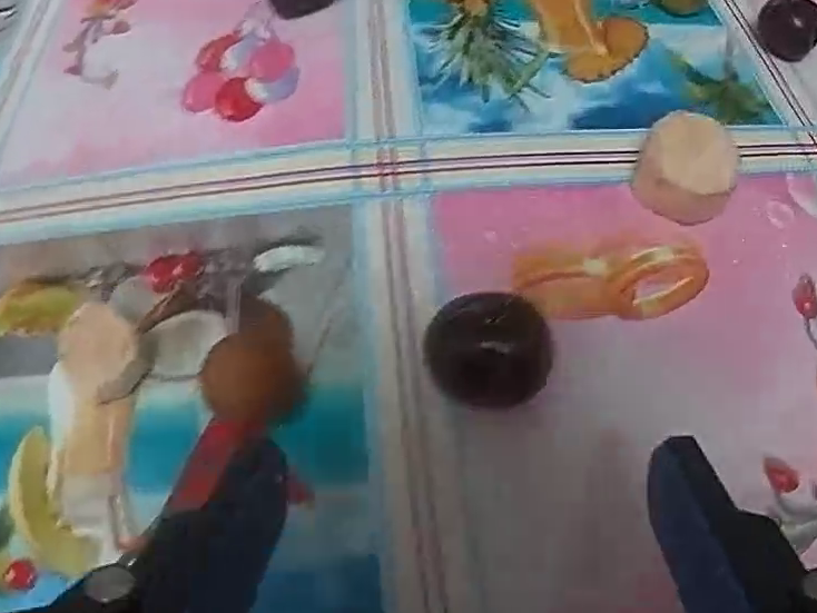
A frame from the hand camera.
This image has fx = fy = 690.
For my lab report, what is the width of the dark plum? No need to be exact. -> 1 inch
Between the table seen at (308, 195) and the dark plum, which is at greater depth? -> the table
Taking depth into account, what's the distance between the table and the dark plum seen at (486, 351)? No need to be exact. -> 3 inches
